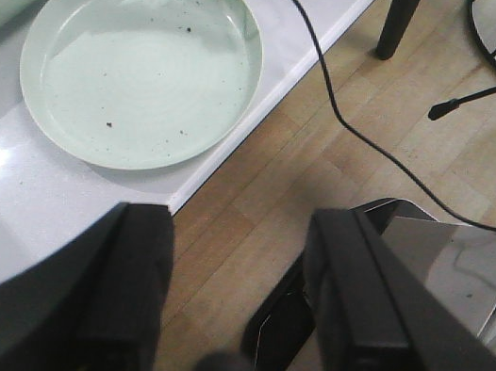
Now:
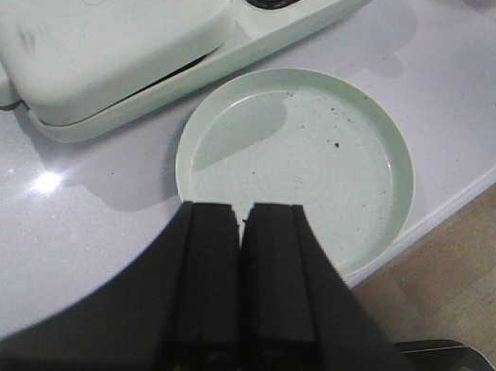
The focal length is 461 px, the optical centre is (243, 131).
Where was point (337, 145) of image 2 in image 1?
[189, 30]
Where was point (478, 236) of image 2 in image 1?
[397, 101]
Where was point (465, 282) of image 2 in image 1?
[391, 145]
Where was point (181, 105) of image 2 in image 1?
[21, 27]
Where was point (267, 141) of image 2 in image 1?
[118, 42]
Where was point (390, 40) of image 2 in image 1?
out of view
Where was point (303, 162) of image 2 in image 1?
[157, 54]
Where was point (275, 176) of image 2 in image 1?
[132, 74]
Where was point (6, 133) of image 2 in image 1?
out of view
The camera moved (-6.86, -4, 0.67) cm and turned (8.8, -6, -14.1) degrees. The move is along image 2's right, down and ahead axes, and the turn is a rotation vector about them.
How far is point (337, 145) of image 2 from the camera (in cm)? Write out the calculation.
In image 1: (189, 30)
Lens distortion: small
Corrected for the turn = (189, 30) rotated by (-8.8, 6, 14.1) degrees = (255, 98)
Shift in x = 255 - 337 = -82 px
Pixels from centre = 255 - 243 = 12 px
Depth = (focal length × move right - pixels from centre × move ahead) / shift = (461 × (-6.86) - 12 × 0.67) / (-82) = (-3162.46 - 8.04) / (-82) = -3170.5 / (-82) = 38.7 cm
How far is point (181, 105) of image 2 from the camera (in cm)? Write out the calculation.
In image 1: (21, 27)
Lens distortion: small
Corrected for the turn = (21, 27) rotated by (-8.8, 6, 14.1) degrees = (104, 60)
Shift in x = 104 - 181 = -77 px
Pixels from centre = 104 - 243 = -139 px
Depth = (focal length × move right - pixels from centre × move ahead) / shift = (461 × (-6.86) - (-139) × 0.67) / (-77) = (-3162.46 - (-93.13)) / (-77) = -3069.33 / (-77) = 39.9 cm
